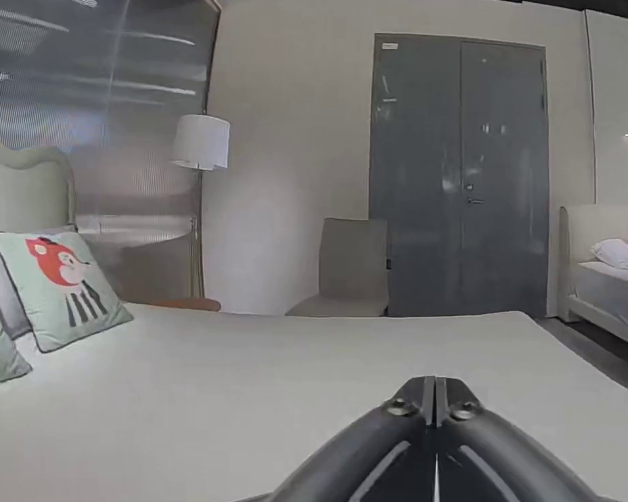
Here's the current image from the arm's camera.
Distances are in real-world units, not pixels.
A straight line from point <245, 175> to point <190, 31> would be 1.2 m long.
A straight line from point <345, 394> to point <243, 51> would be 3.0 m long.
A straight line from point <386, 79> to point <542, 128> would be 1.3 m long.
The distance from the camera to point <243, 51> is 3.0 m.
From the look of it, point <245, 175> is 3.0 m from the camera.
